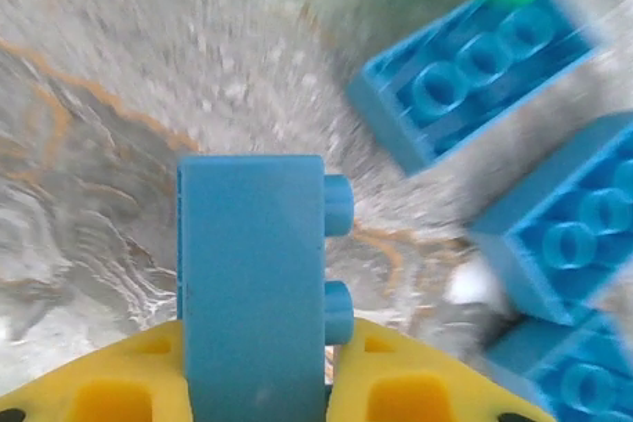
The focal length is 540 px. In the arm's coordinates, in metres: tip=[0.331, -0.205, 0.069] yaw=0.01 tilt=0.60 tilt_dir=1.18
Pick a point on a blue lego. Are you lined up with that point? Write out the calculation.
Blue lego: at (252, 249)
Spot straight below the gripper: (203, 300)
Offset right in the picture ≈ -0.008 m, ignoring height (the point only appears right of the landing spot because of the viewpoint)
Offset up in the picture ≈ 0.020 m
Picture right, in the arm's axes = (cos(yaw), sin(yaw)) = (cos(0.01), sin(0.01)) = (1.000, 0.010)
Picture up, in the arm's axes = (-sin(yaw), cos(yaw)) = (-0.010, 1.000)
Move = offset right * picture right + offset up * picture up = -0.008 * (1.000, 0.010) + 0.020 * (-0.010, 1.000) = (-0.008, 0.020) m
New position = tip + move = (0.331, -0.205) + (-0.008, 0.020) = (0.323, -0.185) m
Distance to move = sqrt((-0.008)^2 + 0.020^2) = 0.022 m
Lined up (within 0.02 m)? 0.022 >= 0.02, so no
